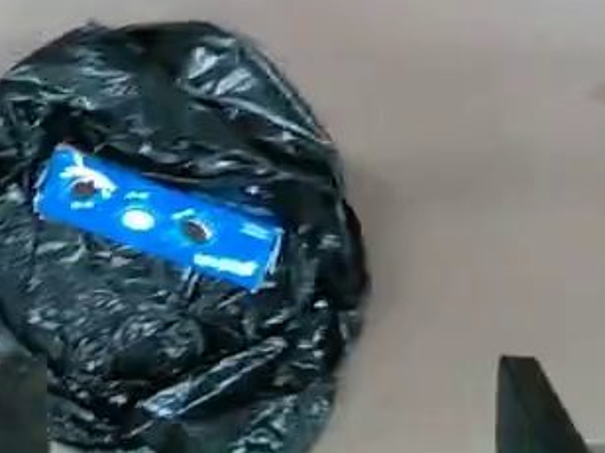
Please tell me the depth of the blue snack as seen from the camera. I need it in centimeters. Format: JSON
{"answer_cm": 56.0}

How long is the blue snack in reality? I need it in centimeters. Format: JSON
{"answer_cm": 18.2}

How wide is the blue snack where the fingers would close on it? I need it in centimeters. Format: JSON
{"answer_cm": 5.2}

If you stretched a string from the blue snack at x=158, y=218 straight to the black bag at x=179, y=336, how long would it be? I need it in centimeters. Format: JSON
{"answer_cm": 13.5}

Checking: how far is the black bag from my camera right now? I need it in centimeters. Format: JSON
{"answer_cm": 63.9}

